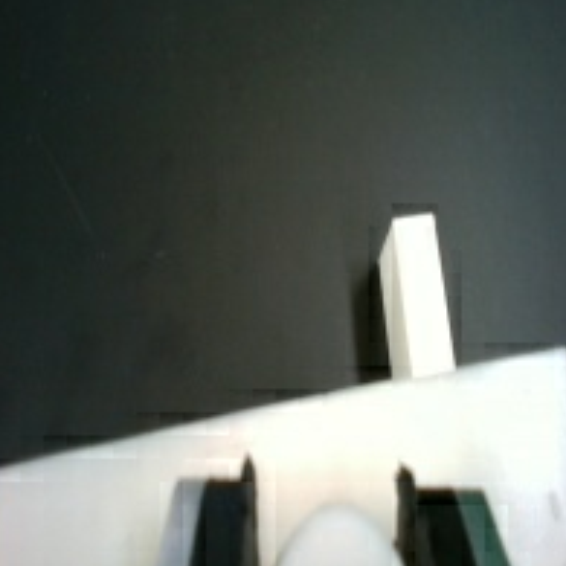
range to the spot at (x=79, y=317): 9.2 in
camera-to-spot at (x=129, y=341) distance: 9.2 in
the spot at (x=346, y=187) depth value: 10.1 in
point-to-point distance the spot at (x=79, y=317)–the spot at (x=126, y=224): 1.4 in
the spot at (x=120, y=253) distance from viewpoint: 9.5 in
